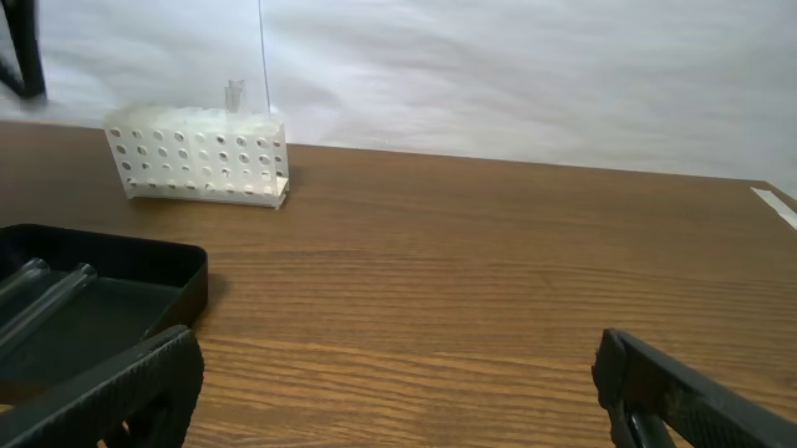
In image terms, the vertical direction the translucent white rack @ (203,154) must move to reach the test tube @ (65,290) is down.
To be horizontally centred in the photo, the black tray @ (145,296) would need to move right.
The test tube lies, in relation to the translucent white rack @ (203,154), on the left side of it in the image.
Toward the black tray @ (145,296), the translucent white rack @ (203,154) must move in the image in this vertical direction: down.
